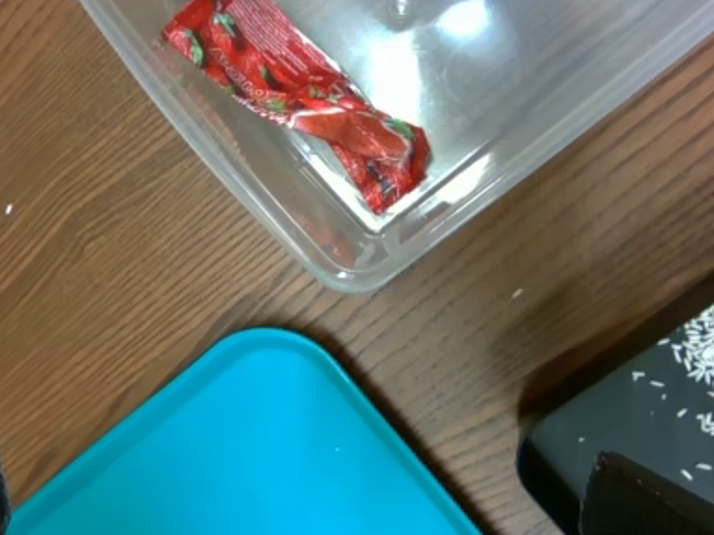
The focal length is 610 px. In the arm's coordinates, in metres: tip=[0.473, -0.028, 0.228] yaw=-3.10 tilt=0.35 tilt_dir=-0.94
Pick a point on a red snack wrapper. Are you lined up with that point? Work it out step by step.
Red snack wrapper: pixel (232, 32)
Going straight down, the gripper lands at: (380, 270)
Gap right in the image ≈ -0.066 m
Gap up in the image ≈ 0.114 m
Image right, in the arm's axes = (cos(yaw), sin(yaw)) = (cos(-3.10), sin(-3.10)) = (-0.999, -0.042)
Image up, in the arm's axes = (-sin(yaw), cos(yaw)) = (0.042, -0.999)
Move = gap right × image right + gap up × image up = -0.066 × (-0.999, -0.042) + 0.114 × (0.042, -0.999) = (0.071, -0.111) m
New position = tip + move = (0.473, -0.028) + (0.071, -0.111) = (0.544, -0.139) m
Distance to move = √(0.071² + (-0.111)²) = 0.132 m
Lined up (within 0.02 m)? 0.132 ≥ 0.02, so no
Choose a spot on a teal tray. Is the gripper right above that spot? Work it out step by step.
Teal tray: pixel (252, 493)
Going straight down, the gripper lands at: (380, 270)
Gap right in the image ≈ -0.072 m
Gap up in the image ≈ -0.134 m
Image right, in the arm's axes = (cos(yaw), sin(yaw)) = (cos(-3.10), sin(-3.10)) = (-0.999, -0.042)
Image up, in the arm's axes = (-sin(yaw), cos(yaw)) = (0.042, -0.999)
Move = gap right × image right + gap up × image up = -0.072 × (-0.999, -0.042) + (-0.134) × (0.042, -0.999) = (0.066, 0.137) m
New position = tip + move = (0.473, -0.028) + (0.066, 0.137) = (0.539, 0.109) m
Distance to move = √(0.066² + 0.137²) = 0.152 m
Lined up (within 0.02 m)? 0.152 ≥ 0.02, so no
